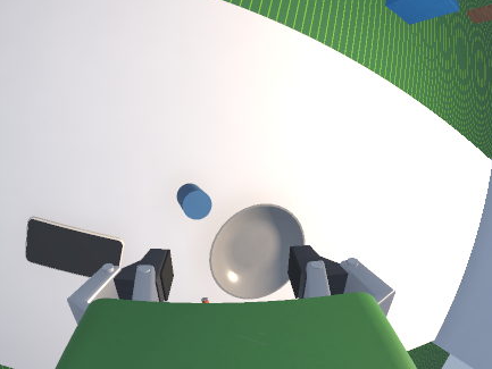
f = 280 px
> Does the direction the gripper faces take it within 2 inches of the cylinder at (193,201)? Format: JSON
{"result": false}
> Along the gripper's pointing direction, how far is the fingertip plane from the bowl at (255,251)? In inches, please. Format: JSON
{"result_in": 10.6}
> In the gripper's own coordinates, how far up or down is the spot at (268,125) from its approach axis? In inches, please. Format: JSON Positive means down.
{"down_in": -0.8}
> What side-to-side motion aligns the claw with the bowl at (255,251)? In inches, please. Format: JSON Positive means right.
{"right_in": 1.6}
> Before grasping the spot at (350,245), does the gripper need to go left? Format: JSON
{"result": false}
